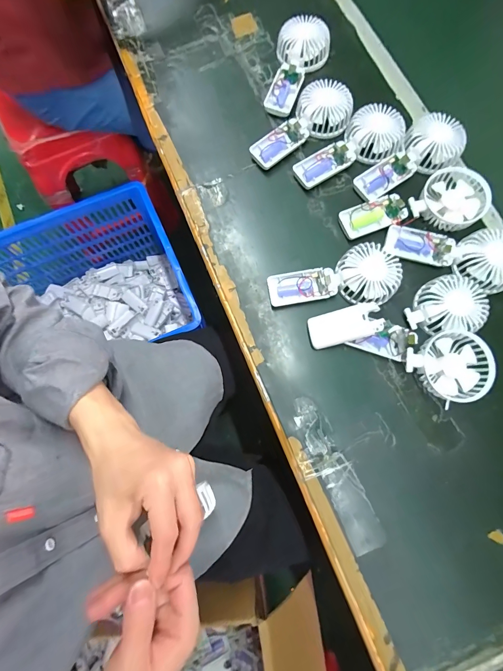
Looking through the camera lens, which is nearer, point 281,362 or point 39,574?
point 39,574

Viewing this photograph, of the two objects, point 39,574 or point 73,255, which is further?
point 73,255

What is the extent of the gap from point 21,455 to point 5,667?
0.497 ft

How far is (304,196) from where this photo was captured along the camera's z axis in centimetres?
49.0

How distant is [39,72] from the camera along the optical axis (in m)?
0.650

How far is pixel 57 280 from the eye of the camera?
1034 mm

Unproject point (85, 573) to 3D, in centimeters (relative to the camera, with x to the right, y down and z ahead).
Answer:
(-17.2, 24.7, 32.4)

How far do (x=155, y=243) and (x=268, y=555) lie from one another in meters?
0.969

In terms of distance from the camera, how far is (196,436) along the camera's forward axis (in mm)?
524

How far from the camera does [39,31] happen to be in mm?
566

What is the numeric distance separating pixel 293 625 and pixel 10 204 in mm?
1690

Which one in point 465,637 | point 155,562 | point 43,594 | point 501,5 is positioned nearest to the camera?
point 155,562

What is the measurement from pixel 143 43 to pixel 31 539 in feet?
2.576

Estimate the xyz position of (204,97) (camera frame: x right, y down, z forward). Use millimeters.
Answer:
(-82, -414, 542)

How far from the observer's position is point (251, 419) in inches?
38.17

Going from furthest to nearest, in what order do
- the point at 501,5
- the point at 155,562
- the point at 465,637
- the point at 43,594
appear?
the point at 501,5 → the point at 465,637 → the point at 43,594 → the point at 155,562

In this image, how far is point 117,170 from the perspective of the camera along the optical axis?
1.270 metres

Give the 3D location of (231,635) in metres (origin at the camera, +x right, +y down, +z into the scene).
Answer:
(-0.050, 0.758, 0.787)

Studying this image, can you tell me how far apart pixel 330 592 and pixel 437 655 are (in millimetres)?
707

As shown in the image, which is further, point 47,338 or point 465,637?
point 465,637

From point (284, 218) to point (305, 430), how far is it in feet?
1.047

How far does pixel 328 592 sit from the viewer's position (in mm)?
931

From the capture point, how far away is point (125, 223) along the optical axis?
99.4cm
